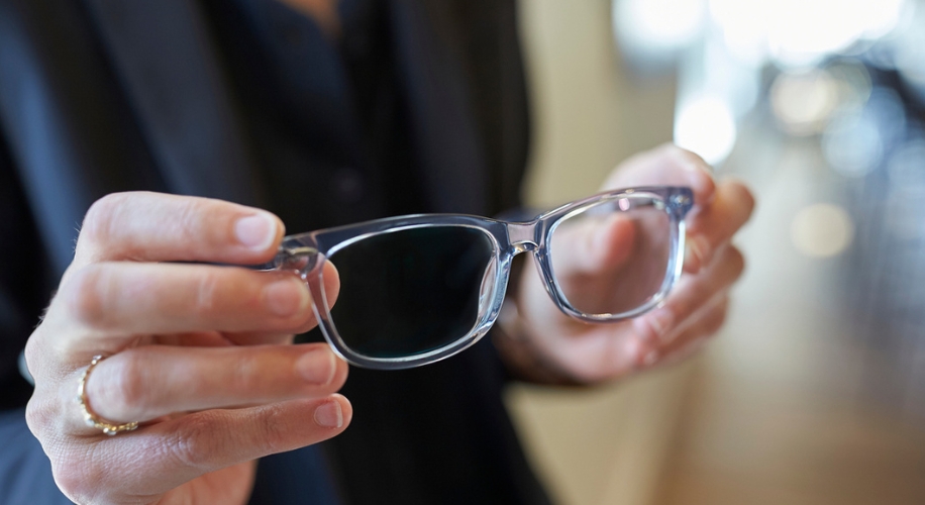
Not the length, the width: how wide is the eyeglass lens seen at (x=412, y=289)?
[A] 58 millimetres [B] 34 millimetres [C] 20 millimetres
A
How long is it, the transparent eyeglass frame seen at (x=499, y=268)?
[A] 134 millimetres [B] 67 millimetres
A
